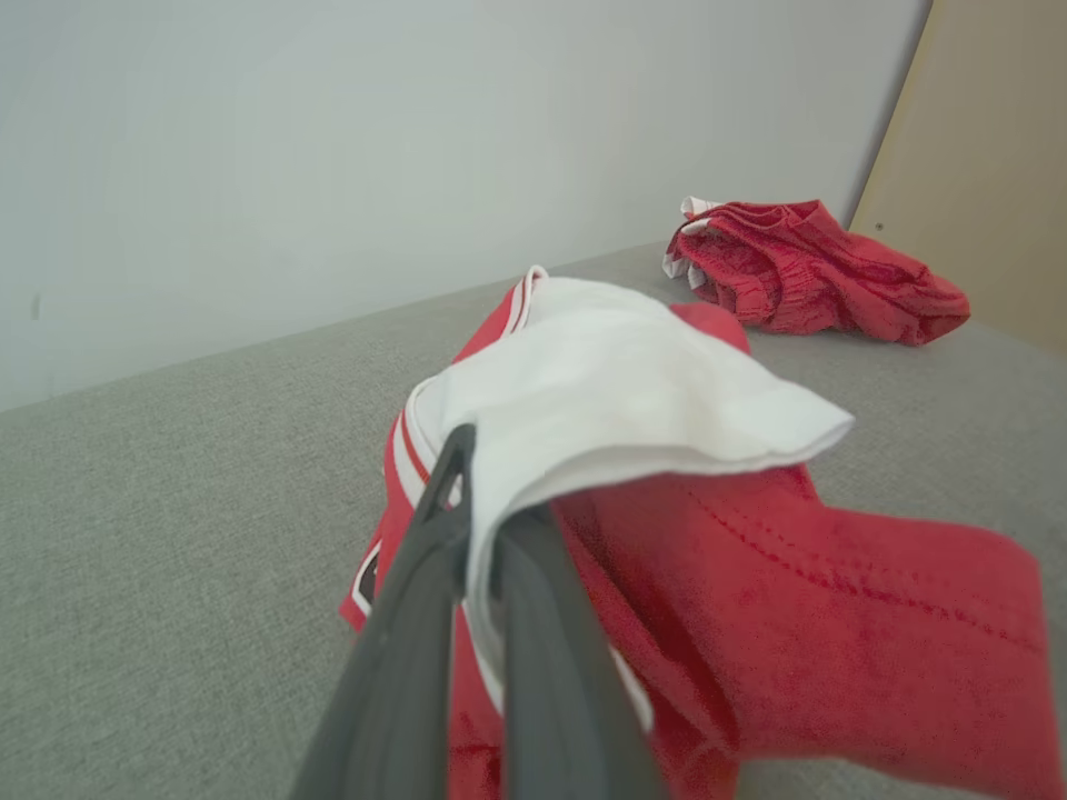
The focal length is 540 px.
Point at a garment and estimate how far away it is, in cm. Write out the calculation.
Location: (801, 276)
Endpoints: (811, 333), (823, 208)
Size in pixels = √((823 - 811)² + (333 - 208)²) = 126 px
Real size ≈ 7.5 cm
Depth = focal length × real size / size in pixels = 540 × 7.5 / 126 = 32.1 cm
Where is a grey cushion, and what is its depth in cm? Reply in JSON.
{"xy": [56, 576], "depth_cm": 18.4}
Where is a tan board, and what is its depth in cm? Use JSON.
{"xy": [1024, 190], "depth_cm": 80.7}
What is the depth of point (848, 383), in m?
0.309
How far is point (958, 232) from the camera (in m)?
0.901
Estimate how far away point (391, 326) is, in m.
0.345
